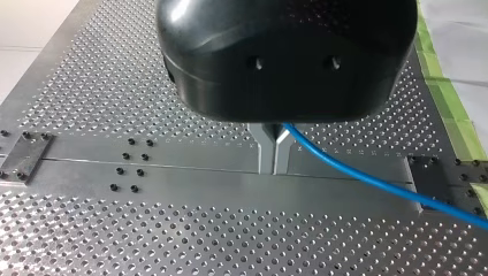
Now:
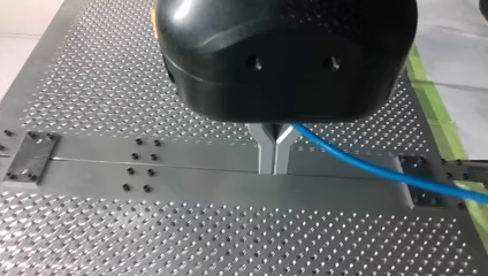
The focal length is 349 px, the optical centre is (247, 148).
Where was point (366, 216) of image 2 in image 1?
[368, 221]
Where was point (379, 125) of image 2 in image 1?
[387, 124]
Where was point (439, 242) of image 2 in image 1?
[450, 250]
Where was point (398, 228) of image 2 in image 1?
[403, 234]
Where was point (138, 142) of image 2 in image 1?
[130, 141]
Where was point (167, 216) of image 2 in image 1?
[152, 218]
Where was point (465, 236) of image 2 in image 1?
[481, 244]
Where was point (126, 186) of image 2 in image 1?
[113, 186]
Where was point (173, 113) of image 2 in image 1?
[169, 113]
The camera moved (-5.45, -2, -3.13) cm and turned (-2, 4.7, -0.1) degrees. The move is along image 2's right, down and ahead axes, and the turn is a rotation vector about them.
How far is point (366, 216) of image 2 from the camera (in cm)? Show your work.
In image 1: (368, 221)
Lens distortion: small
Corrected for the turn = (368, 221) rotated by (2, -4.7, 0.1) degrees = (336, 207)
Shift in x = 336 - 366 = -30 px
Pixels from centre = 336 - 247 = 89 px
Depth = (focal length × move right - pixels from centre × move ahead) / shift = (349 × (-5.45) - 89 × (-3.13)) / (-30) = (-1902.05 - (-278.57)) / (-30) = -1623.48 / (-30) = 54.1 cm
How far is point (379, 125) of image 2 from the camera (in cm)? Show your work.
In image 1: (387, 124)
Lens distortion: small
Corrected for the turn = (387, 124) rotated by (2, -4.7, 0.1) degrees = (355, 113)
Shift in x = 355 - 379 = -24 px
Pixels from centre = 355 - 247 = 108 px
Depth = (focal length × move right - pixels from centre × move ahead) / shift = (349 × (-5.45) - 108 × (-3.13)) / (-24) = (-1902.05 - (-338.04)) / (-24) = -1564.01 / (-24) = 65.2 cm
